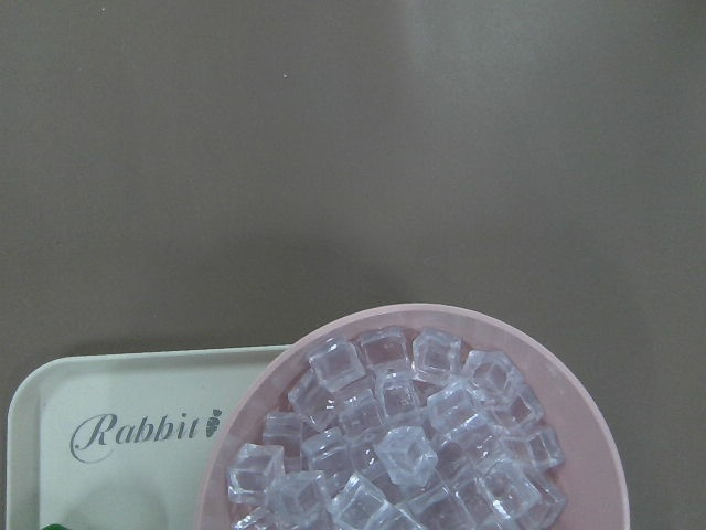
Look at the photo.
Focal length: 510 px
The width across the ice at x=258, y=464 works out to 0.027 metres.
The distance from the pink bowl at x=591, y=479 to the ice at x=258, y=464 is 0.167 metres.
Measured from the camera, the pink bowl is 0.258 metres away.
